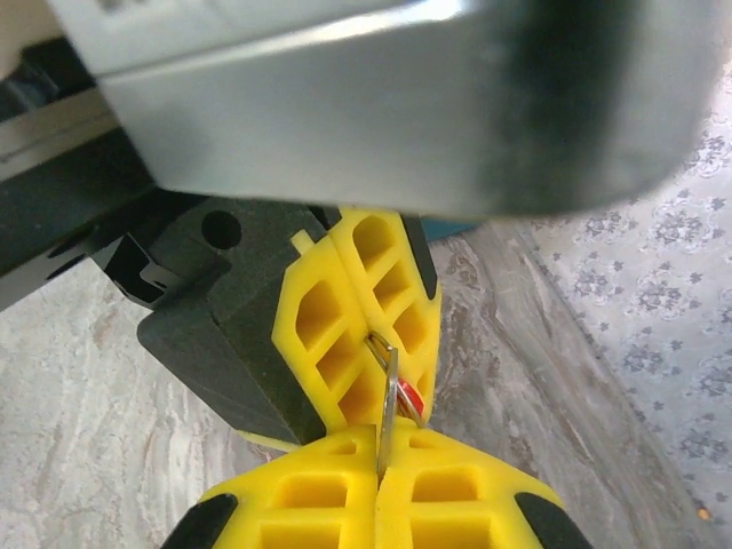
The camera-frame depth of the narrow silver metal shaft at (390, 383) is 8.8 centimeters.
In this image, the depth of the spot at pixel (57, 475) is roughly 28.5 centimeters.
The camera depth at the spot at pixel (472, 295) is 54.7 centimeters.
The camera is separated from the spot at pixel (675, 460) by 56.1 centimeters.
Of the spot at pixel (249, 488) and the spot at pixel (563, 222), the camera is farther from the spot at pixel (563, 222).
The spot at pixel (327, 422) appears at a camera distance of 8.6 centimeters.
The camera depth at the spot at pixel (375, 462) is 7.2 centimeters.
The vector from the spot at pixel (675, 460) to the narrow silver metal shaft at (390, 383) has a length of 64.7 centimeters.
